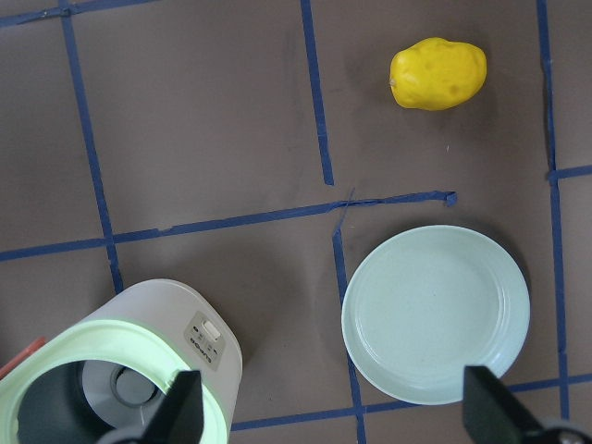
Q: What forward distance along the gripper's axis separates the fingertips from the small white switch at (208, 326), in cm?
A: 23.8
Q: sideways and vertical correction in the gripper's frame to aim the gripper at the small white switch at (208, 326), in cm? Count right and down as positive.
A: [-9.7, 6.2]
